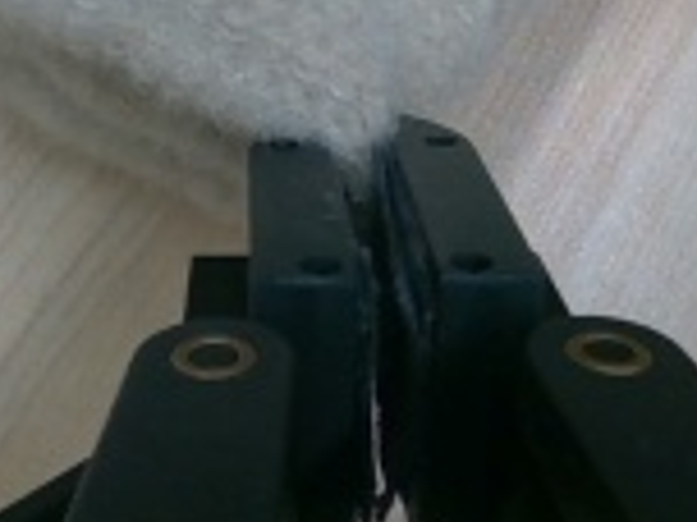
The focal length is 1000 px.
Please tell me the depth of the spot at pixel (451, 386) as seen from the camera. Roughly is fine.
84 mm.
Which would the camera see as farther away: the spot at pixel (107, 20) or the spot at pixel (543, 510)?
The spot at pixel (107, 20).
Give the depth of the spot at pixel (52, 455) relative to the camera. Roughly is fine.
123 mm.
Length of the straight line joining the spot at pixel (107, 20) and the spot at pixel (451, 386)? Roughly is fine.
55 mm.
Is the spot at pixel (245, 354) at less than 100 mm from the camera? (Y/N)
Y.
